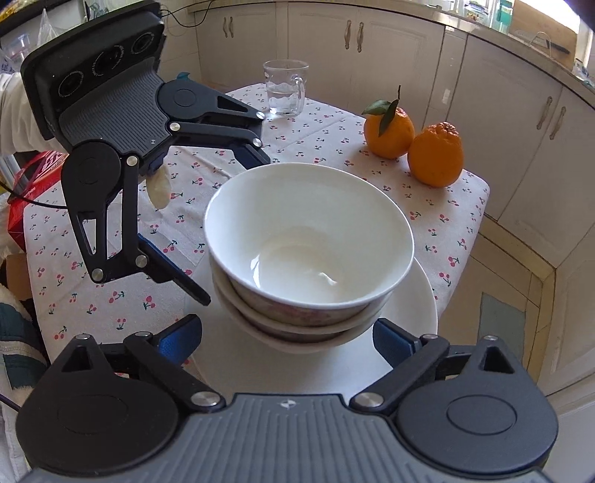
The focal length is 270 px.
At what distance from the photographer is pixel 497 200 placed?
2.900 feet

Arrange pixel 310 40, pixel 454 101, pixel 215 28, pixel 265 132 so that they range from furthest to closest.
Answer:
pixel 215 28, pixel 310 40, pixel 454 101, pixel 265 132

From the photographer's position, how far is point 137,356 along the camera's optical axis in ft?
0.230

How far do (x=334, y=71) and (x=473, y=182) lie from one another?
100.7 cm

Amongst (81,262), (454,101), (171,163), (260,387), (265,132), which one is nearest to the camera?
(260,387)

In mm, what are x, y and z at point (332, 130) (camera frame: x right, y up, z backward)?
(73, 208, -426)

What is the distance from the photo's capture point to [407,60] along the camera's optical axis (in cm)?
79.9

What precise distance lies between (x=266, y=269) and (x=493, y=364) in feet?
0.377

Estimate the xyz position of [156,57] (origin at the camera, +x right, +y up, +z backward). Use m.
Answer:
(-0.092, 0.139, -0.141)

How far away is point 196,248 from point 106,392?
232mm

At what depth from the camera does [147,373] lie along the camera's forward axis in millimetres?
65

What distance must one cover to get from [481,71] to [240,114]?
986 mm

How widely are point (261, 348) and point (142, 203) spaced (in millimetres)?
252

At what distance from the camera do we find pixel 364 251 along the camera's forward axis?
0.142 m

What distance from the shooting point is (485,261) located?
930 mm

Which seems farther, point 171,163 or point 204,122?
point 171,163

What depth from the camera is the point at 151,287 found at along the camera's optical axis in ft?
0.792

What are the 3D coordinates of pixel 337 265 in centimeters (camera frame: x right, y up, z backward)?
(2.7, -0.6, -14.9)

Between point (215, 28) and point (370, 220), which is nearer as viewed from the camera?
point (370, 220)

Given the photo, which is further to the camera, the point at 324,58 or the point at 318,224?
the point at 324,58

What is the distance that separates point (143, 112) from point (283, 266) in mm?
140

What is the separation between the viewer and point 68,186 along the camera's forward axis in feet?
0.405

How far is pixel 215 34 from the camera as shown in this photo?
1305 millimetres
